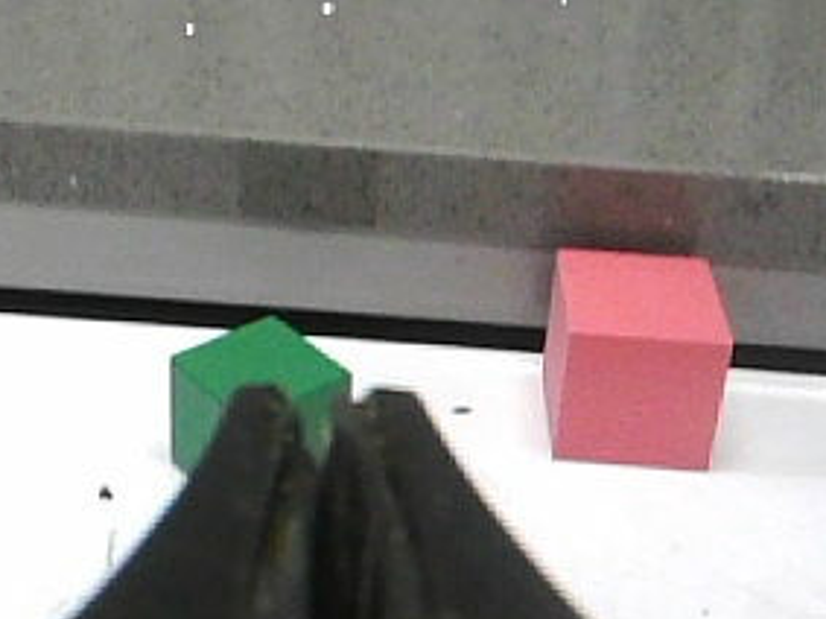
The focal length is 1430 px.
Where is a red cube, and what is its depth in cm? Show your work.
Pixel: (640, 340)
Opposite edges: (629, 463), (646, 254)
Apparent size = √((646 - 629)² + (463 - 254)²) = 210 px
Actual size ≈ 8.1 cm
Distance from the camera = focal length · actual size / apparent size = 1430 · 8.1 / 210 = 55.2 cm
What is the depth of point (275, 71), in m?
0.636
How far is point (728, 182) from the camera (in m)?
0.568
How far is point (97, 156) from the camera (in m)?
0.587
